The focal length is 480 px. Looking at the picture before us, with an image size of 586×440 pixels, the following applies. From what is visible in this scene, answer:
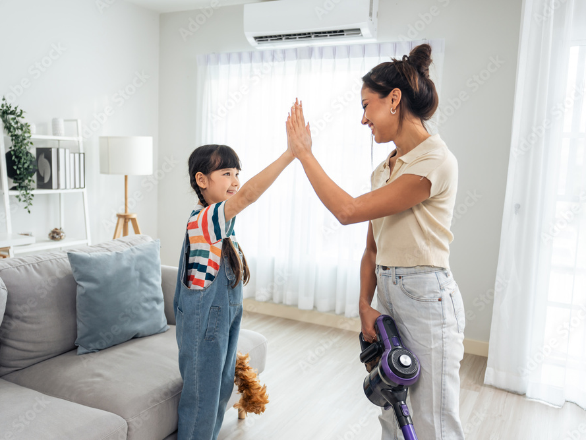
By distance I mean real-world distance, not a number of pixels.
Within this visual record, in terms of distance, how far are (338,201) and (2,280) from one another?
1408 millimetres

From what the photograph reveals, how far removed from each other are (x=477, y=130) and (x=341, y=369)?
1.85m

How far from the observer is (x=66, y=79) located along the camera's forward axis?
3.67m

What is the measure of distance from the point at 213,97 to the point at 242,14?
0.73 metres

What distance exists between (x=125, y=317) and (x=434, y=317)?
1.44m

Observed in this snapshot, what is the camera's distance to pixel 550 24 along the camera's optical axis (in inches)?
104

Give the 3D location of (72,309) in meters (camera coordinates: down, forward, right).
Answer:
(0.39, 2.05, -0.95)

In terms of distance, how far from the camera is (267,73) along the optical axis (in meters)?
3.90

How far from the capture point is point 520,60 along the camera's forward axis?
273cm

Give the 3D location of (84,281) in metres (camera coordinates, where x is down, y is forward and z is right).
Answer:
(0.26, 2.01, -0.89)

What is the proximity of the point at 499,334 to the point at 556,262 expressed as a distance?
51 cm

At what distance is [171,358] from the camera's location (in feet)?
6.64

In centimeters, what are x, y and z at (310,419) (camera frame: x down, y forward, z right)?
(101, 243, 9)

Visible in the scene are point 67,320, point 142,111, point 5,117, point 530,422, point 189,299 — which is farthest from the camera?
point 142,111

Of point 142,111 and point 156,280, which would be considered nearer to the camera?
point 156,280

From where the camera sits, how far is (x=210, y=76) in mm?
4140

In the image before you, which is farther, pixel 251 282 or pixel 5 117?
pixel 251 282

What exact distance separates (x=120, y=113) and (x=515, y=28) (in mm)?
3159

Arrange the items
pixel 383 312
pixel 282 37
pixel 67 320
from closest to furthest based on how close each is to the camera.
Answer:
pixel 383 312 → pixel 67 320 → pixel 282 37

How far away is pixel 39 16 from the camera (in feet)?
11.2

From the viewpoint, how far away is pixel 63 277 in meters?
2.05

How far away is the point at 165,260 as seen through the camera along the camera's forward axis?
466cm
